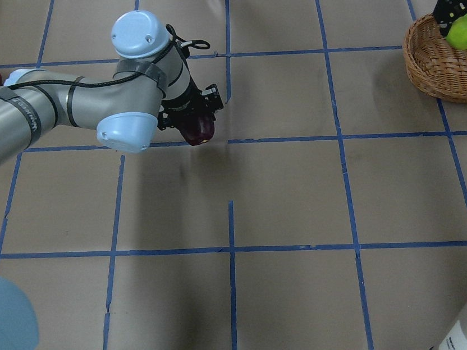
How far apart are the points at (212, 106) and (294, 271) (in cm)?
36.3
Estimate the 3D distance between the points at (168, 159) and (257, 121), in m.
0.22
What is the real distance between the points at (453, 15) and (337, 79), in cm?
26.9
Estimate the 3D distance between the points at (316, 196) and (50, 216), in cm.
56.4
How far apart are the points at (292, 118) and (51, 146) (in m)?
0.56
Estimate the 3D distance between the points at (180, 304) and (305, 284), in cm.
24.2
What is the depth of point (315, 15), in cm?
102.1
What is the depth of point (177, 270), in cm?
77.3
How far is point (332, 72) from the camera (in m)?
0.94
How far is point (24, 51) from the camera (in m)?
1.03
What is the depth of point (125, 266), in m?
0.78
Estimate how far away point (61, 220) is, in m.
0.83
